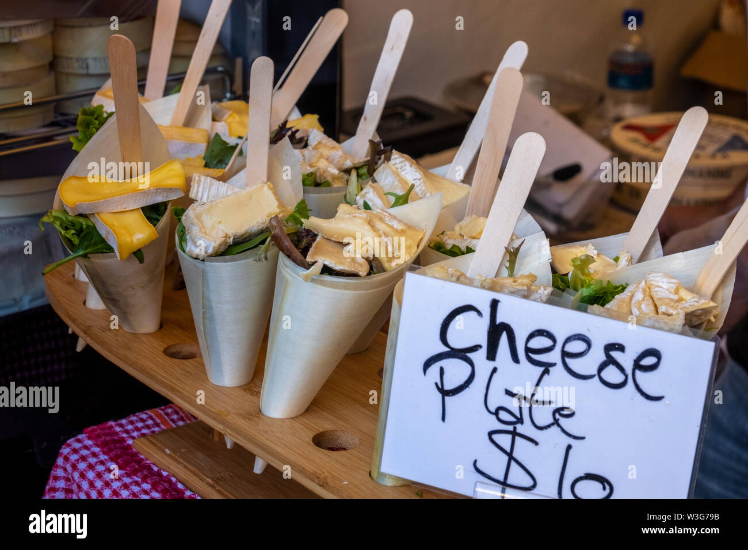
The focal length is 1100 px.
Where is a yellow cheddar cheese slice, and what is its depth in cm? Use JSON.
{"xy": [123, 190], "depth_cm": 77.2}
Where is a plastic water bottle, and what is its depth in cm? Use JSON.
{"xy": [630, 70], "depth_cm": 178.4}
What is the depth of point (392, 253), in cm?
70.4
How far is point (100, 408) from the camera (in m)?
1.089
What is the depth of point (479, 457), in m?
0.663
